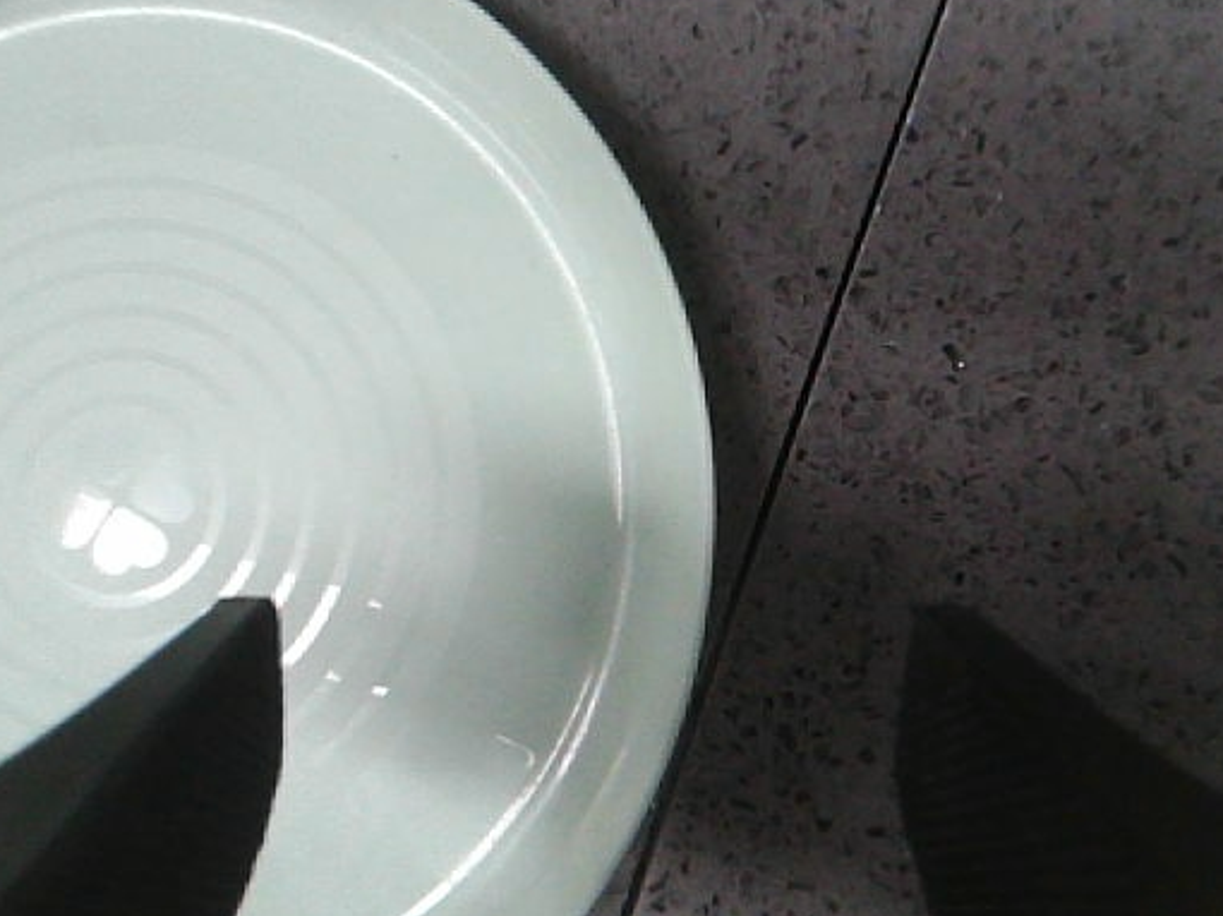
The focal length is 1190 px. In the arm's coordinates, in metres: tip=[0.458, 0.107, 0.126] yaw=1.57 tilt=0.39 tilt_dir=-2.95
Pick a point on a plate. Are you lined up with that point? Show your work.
Plate: pixel (248, 279)
Going straight down, the gripper lands at: (625, 584)
Gap right in the image ~ -0.063 m
Gap up in the image ~ 0.047 m
Image right, in the arm's axes = (cos(yaw), sin(yaw)) = (cos(1.57), sin(1.57)) = (0.001, 1.000)
Image up, in the arm's axes = (-sin(yaw), cos(yaw)) = (-1.000, 0.001)
Move = gap right * image right + gap up * image up = -0.063 * (0.001, 1.000) + 0.047 * (-1.000, 0.001) = (-0.047, -0.063) m
New position = tip + move = (0.458, 0.107) + (-0.047, -0.063) = (0.411, 0.044) m
Length of the move = sqrt((-0.047)**2 + (-0.063)**2) = 0.079 m
Lined up (within 0.02 m)? 0.079 >= 0.02, so no
